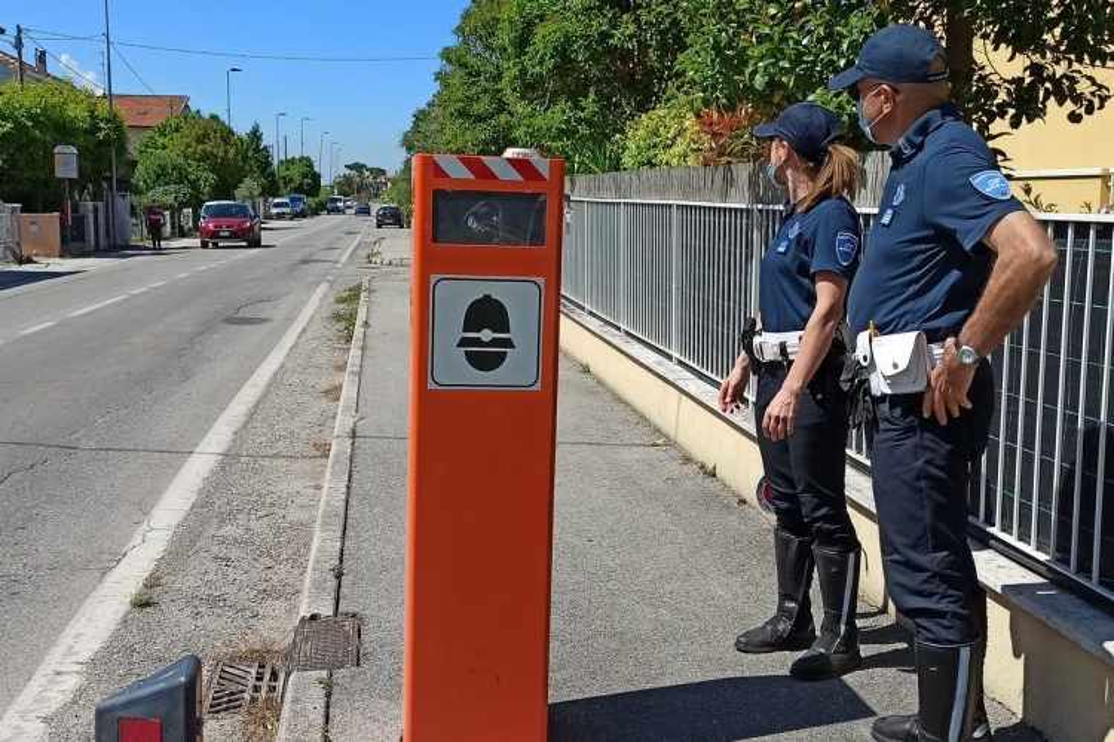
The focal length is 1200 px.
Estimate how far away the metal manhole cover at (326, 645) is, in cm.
457.0
